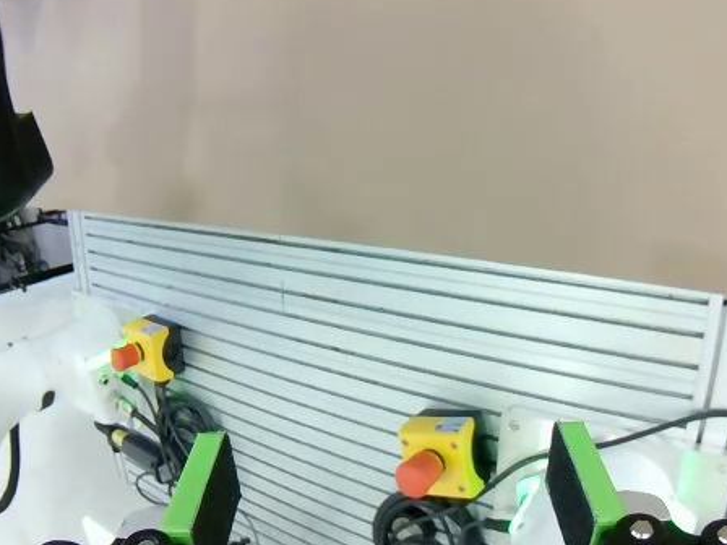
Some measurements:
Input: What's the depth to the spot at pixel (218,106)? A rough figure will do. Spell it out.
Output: Fifty-one centimetres.
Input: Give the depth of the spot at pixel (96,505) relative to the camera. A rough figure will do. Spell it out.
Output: One hundred eight centimetres.
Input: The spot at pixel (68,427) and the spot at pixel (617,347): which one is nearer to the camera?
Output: The spot at pixel (617,347).
